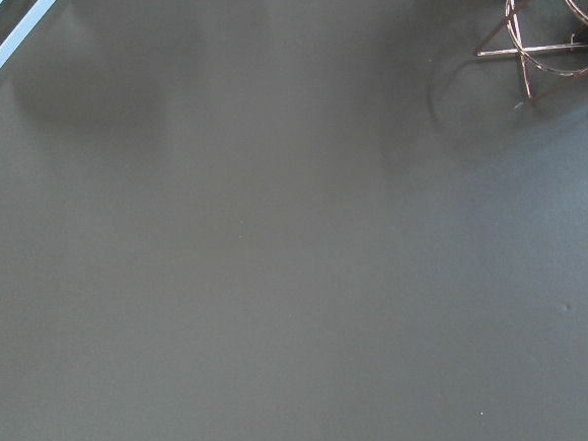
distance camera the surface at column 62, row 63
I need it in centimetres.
Its depth is about 36.9 centimetres.
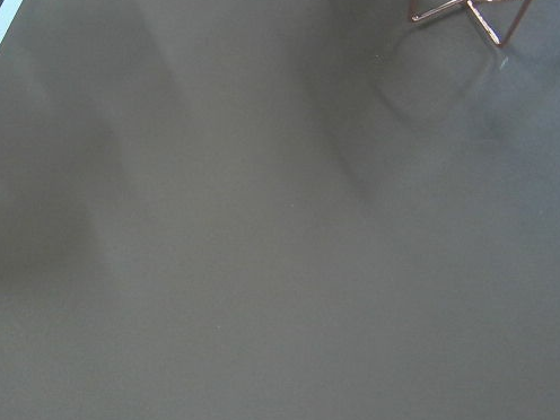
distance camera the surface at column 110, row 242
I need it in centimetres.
Its depth is about 33.8 centimetres.
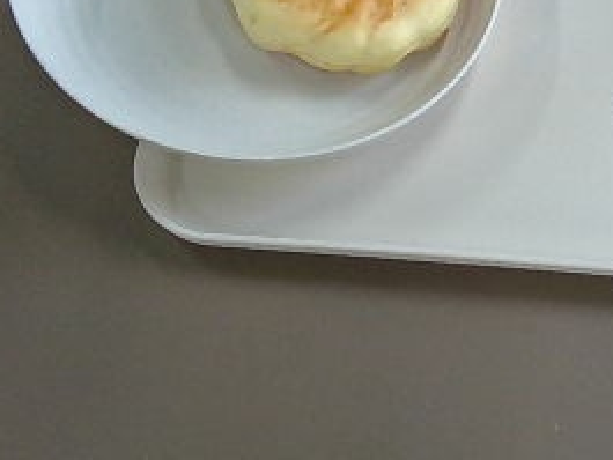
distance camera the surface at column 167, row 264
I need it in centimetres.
Its depth is about 41.8 centimetres.
